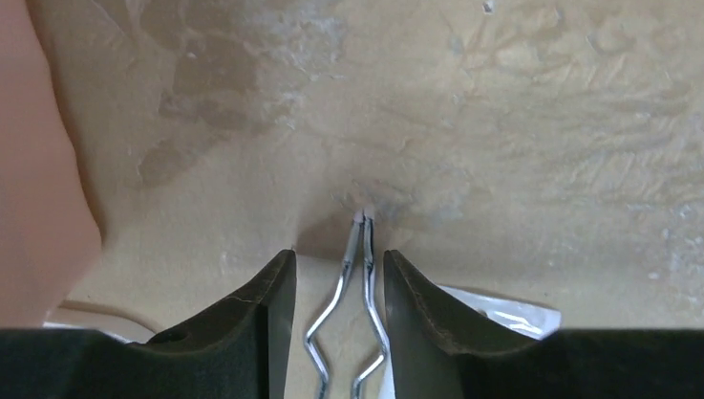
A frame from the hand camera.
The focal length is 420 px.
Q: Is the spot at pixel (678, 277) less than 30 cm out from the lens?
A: yes
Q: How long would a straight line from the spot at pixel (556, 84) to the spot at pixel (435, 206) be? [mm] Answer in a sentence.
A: The straight-line distance between the spot at pixel (556, 84) and the spot at pixel (435, 206) is 54 mm.
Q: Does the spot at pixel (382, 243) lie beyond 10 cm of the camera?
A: yes
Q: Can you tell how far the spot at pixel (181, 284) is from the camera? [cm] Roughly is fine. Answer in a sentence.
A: Along the camera's viewing axis, the spot at pixel (181, 284) is 17 cm out.
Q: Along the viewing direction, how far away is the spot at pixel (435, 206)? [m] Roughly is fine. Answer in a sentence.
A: The camera is separated from the spot at pixel (435, 206) by 0.15 m.
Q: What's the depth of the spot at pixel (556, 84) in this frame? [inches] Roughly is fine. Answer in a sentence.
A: In camera coordinates, the spot at pixel (556, 84) has a depth of 5 in.
